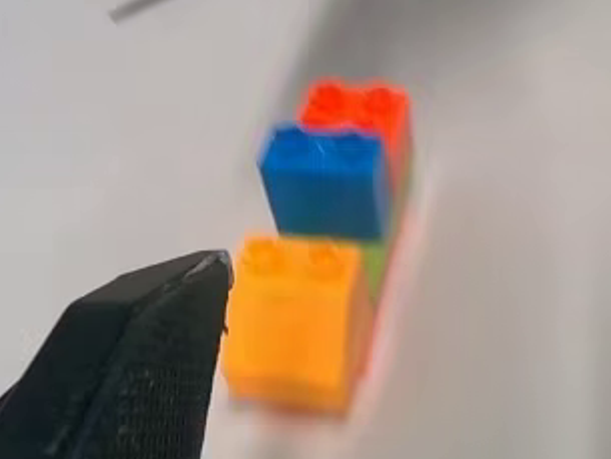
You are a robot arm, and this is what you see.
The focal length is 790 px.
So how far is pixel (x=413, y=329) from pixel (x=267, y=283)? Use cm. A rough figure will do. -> 5 centimetres.
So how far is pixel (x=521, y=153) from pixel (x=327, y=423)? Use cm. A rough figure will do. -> 11 centimetres.
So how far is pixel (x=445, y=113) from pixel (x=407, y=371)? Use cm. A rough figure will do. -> 11 centimetres.
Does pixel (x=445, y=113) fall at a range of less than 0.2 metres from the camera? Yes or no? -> No.
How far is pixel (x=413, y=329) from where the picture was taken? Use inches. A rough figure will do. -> 9 inches.
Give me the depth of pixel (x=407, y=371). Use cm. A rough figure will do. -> 21 centimetres.
